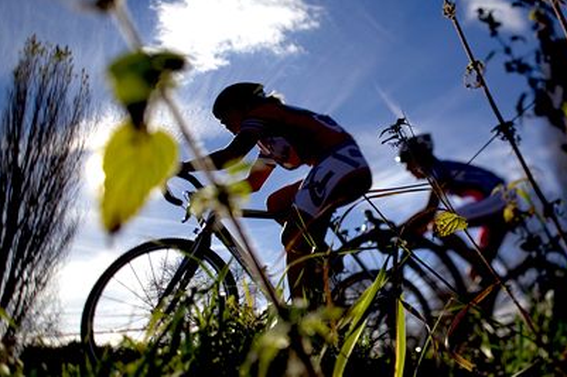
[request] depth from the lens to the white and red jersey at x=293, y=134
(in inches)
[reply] around 137.1 inches
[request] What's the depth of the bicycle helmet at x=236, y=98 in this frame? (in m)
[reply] around 3.581 metres
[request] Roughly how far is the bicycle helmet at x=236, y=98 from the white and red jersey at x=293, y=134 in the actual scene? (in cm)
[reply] around 32.5 centimetres
